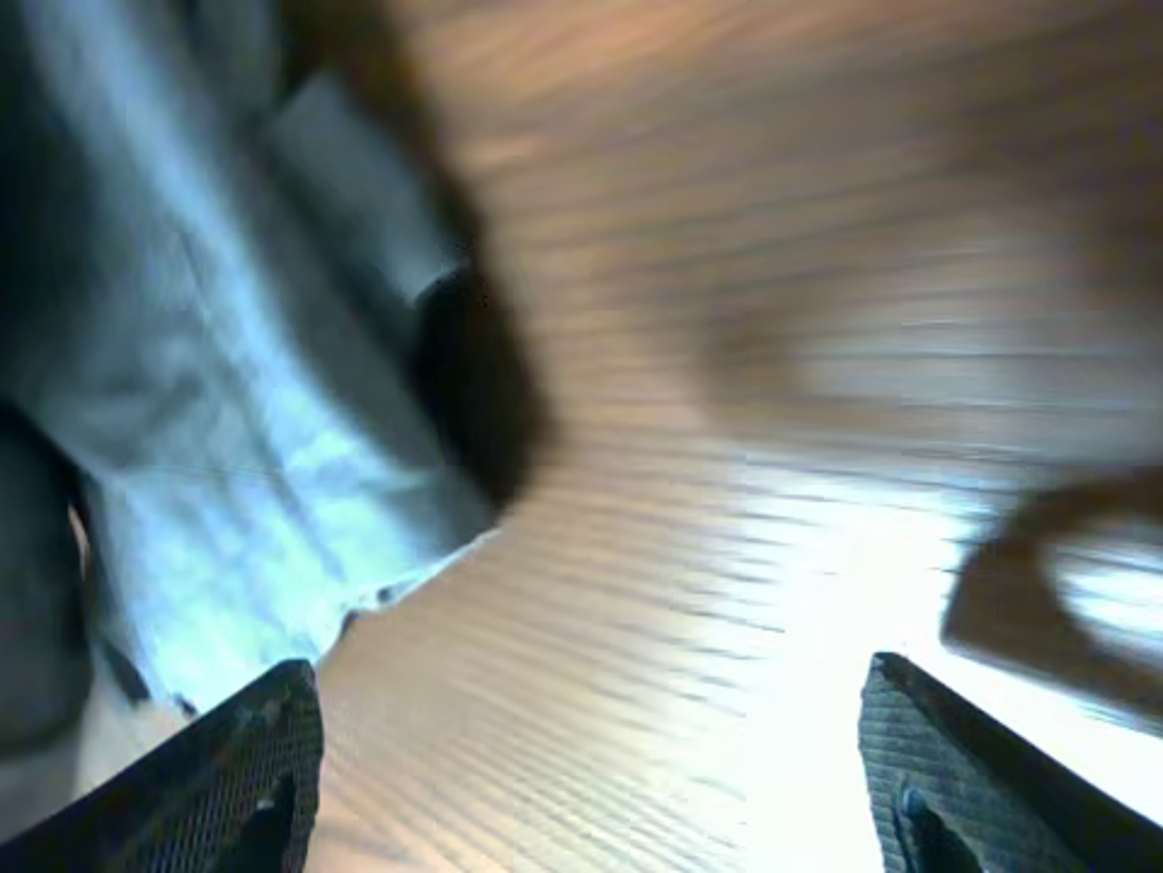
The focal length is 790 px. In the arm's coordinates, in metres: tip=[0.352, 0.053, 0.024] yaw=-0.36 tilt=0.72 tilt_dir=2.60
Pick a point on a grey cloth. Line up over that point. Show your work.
Grey cloth: pixel (180, 364)
Where the gripper would land: (743, 602)
Gap right in the picture ≈ -0.115 m
Gap up in the picture ≈ 0.026 m
Picture right, in the arm's axes = (cos(yaw), sin(yaw)) = (cos(-0.36), sin(-0.36)) = (0.936, -0.352)
Picture up, in the arm's axes = (-sin(yaw), cos(yaw)) = (0.352, 0.936)
Move = gap right * picture right + gap up * picture up = -0.115 * (0.936, -0.352) + 0.026 * (0.352, 0.936) = (-0.098, 0.065) m
Target = tip + move = (0.352, 0.053) + (-0.098, 0.065) = (0.254, 0.118) m
Distance to move = sqrt((-0.098)^2 + 0.065^2) = 0.118 m
Already lined up (within 0.02 m)? 0.118 >= 0.02, so no
